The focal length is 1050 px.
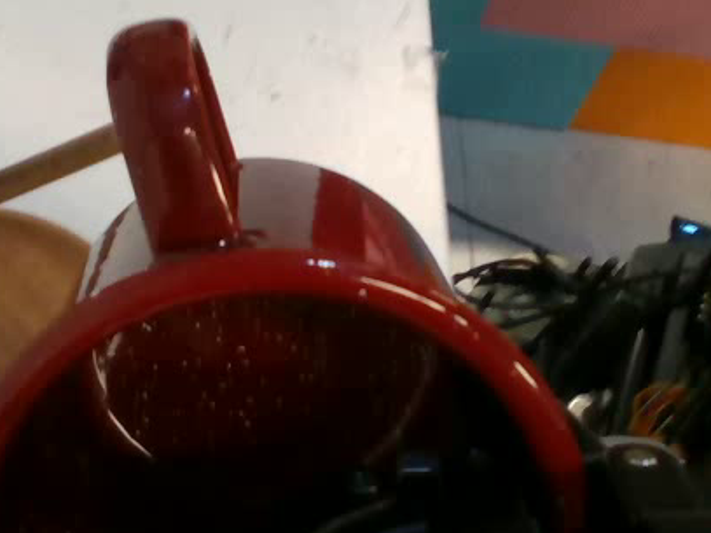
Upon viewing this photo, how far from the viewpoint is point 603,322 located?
2.749ft

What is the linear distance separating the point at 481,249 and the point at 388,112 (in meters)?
0.67

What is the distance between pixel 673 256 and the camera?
835 millimetres

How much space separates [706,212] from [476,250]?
28.9 cm

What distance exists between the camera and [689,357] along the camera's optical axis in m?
0.78

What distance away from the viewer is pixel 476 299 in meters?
0.97

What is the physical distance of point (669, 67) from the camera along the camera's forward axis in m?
1.16

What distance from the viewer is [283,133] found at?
510 mm

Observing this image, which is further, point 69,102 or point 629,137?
point 629,137

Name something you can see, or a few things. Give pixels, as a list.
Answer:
- mug (261, 425)

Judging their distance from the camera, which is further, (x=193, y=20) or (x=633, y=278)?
(x=633, y=278)

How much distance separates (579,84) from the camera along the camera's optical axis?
3.896 feet

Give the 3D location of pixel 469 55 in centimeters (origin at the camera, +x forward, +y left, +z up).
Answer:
(114.8, -12.3, 23.0)

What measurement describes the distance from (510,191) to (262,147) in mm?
753

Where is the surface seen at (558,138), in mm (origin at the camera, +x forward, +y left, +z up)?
(1268, -241, 152)

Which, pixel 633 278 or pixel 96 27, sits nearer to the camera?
pixel 96 27

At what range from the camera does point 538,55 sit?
1.14 m

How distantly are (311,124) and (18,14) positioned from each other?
0.513 ft
